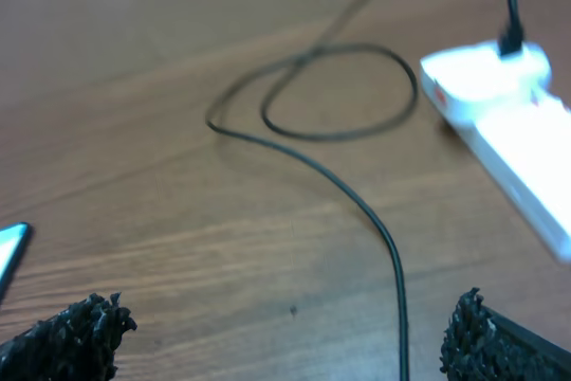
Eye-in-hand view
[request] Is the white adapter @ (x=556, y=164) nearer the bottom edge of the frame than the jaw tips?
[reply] Nope
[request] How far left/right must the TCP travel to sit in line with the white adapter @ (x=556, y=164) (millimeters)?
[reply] Right 161 millimeters
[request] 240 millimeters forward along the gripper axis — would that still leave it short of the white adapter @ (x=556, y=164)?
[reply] Nope
